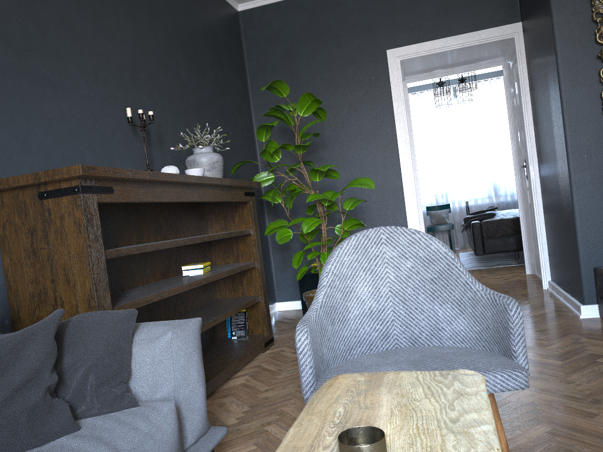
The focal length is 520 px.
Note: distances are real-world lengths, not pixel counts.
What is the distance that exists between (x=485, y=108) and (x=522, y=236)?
4.05 metres

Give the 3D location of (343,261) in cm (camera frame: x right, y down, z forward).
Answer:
(14, 9, 172)

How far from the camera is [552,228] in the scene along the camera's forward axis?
415 centimetres

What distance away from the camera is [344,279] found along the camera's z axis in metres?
1.71

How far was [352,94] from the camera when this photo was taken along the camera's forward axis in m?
4.84

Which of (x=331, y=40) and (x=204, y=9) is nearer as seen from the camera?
(x=204, y=9)

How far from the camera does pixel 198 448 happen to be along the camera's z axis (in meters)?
1.58

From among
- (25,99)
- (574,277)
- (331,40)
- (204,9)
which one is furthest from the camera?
(331,40)

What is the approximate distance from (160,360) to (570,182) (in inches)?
114

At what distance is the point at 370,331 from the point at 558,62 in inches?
102

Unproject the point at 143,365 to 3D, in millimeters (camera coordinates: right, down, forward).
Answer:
(-471, 393, 1560)

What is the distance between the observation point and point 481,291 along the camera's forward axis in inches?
62.5

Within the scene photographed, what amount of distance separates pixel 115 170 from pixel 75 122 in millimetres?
707

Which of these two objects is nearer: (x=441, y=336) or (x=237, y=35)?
(x=441, y=336)

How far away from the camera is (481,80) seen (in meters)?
8.77

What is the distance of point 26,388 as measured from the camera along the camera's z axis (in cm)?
125

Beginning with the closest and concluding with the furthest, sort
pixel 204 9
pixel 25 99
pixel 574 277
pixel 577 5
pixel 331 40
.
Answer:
pixel 25 99
pixel 577 5
pixel 574 277
pixel 204 9
pixel 331 40

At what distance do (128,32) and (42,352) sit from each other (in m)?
2.43

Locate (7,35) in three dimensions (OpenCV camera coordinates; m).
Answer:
(-1.26, -0.86, 2.24)

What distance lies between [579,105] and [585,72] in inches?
8.3

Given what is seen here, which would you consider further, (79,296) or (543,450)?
(79,296)

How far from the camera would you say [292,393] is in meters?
2.64

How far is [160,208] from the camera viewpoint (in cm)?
319
